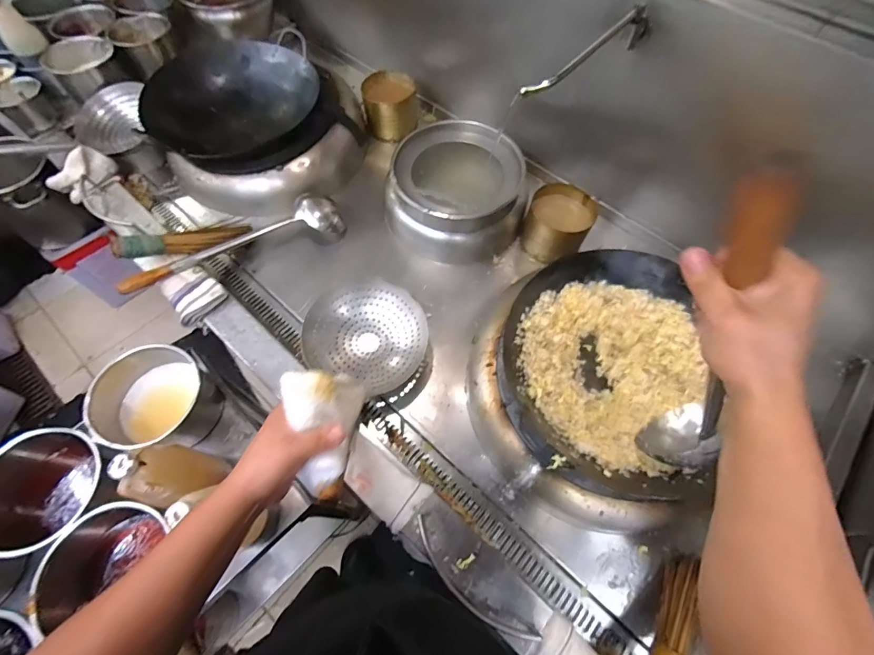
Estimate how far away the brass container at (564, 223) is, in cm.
98.9
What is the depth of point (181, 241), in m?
0.902
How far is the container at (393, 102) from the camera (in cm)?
120.0
